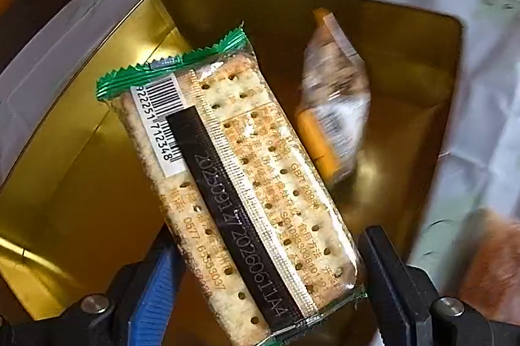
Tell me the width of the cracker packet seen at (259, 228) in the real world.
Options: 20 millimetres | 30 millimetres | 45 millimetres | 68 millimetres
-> 45 millimetres
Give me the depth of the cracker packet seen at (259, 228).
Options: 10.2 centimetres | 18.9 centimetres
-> 10.2 centimetres
